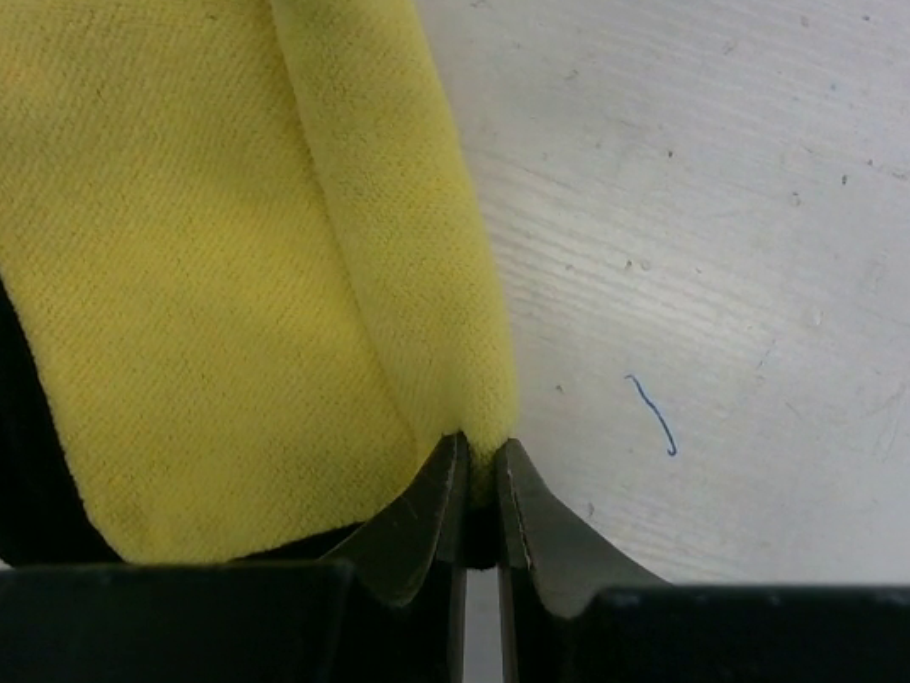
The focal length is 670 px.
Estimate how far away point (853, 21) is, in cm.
17.1
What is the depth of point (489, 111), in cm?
17.0
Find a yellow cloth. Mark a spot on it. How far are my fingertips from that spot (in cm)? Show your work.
Where the fingertips would meet: at (482, 456), depth: about 14.9 cm
Yellow cloth: at (197, 153), depth: about 15.5 cm
Ahead = object depth - fingertip depth = 15.5 - 14.9 = 0.6 cm
Right of the fingertips: about -6.7 cm
Down from the fingertips: about -7.0 cm
Total distance = sqrt(ahead^2 + right^2 + down^2) = sqrt(0.6^2 + (-6.7)^2 + (-7.0)^2) = 9.7 cm
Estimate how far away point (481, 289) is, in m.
0.150
